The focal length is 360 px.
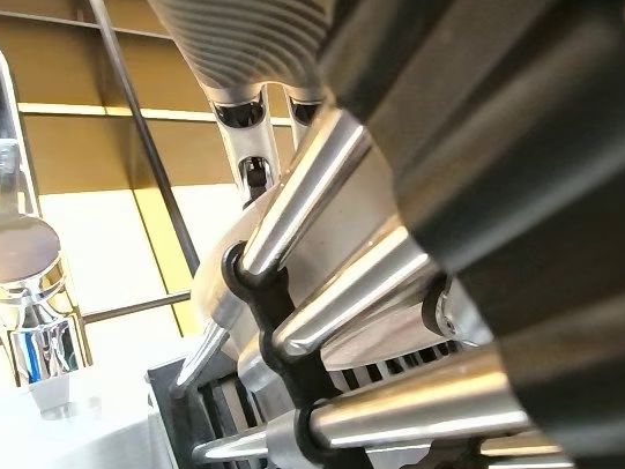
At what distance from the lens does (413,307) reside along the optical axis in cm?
13.9

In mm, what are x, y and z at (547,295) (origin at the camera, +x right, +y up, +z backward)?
(35, -9, -51)

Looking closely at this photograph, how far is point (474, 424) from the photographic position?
5.3 centimetres

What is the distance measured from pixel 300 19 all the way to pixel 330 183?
3.9 centimetres

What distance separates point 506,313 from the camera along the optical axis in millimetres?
55

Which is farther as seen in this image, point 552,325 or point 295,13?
point 295,13

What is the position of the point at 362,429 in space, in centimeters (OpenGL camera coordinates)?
(1.0, -4.0, -7.1)

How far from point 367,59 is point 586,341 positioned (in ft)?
0.176

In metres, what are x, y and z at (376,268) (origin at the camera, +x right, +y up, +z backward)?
(0.013, -0.007, -0.071)

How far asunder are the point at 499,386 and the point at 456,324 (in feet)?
0.231

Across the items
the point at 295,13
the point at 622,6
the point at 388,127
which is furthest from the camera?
the point at 295,13

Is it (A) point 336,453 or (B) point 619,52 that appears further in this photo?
(A) point 336,453

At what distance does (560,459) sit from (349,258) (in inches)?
2.86

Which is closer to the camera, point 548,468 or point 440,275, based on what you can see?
point 548,468

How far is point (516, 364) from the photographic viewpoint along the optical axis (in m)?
0.048

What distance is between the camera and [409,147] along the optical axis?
0.063 meters

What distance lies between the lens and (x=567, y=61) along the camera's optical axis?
4.7cm

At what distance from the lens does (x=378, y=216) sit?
101 millimetres

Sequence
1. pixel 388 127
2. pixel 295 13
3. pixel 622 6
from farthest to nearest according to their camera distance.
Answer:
pixel 295 13, pixel 388 127, pixel 622 6

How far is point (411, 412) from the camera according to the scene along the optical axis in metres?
0.060

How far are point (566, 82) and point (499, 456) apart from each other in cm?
9.0

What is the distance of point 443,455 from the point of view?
89mm

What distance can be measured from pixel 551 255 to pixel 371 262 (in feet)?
0.102
